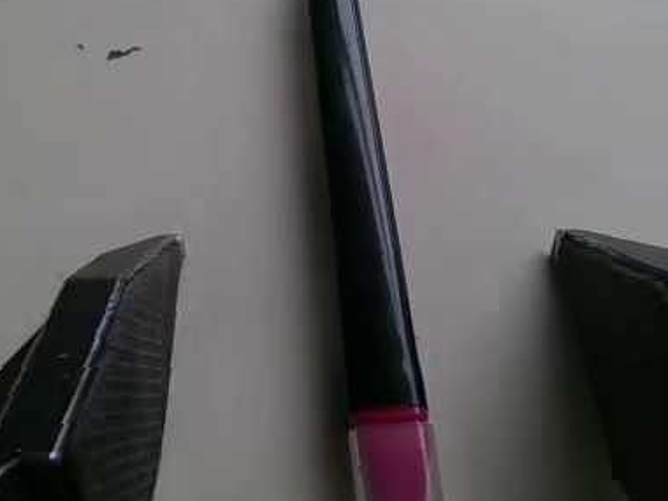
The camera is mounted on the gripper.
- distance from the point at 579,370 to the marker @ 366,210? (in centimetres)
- 3.6 cm
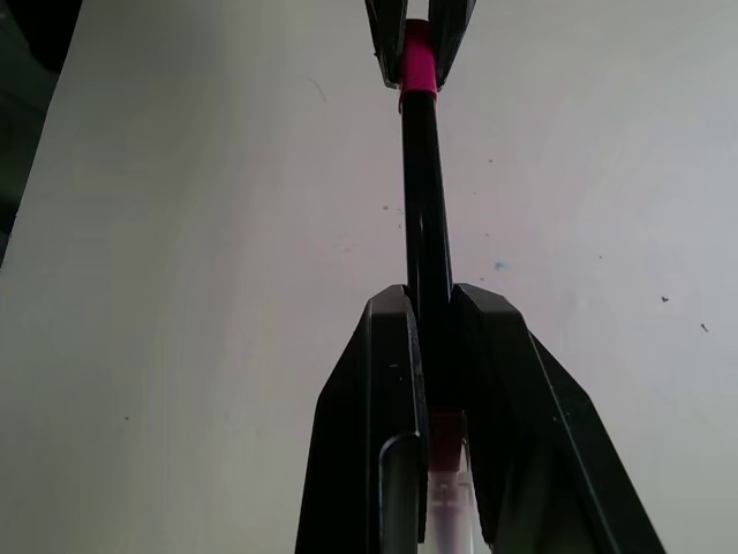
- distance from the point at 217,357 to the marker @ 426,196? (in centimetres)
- 10.1 cm
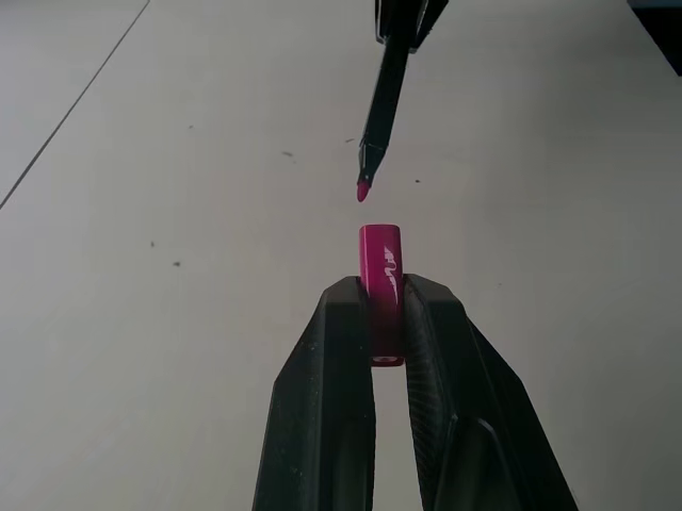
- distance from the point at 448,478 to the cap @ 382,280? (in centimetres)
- 4.3 cm
